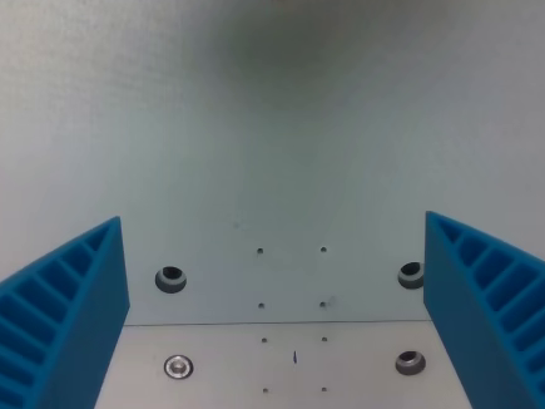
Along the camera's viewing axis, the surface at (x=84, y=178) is 53.2 cm out.
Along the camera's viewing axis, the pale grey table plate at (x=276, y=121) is 51.2 cm out.
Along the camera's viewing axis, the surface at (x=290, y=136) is 51.7 cm out.
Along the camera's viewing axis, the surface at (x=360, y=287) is 57.9 cm out.
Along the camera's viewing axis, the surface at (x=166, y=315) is 59.0 cm out.
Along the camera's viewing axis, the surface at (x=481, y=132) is 51.7 cm out.
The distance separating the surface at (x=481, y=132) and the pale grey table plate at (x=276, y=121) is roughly 14.0 cm.
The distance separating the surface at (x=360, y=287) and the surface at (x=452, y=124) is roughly 14.5 cm.
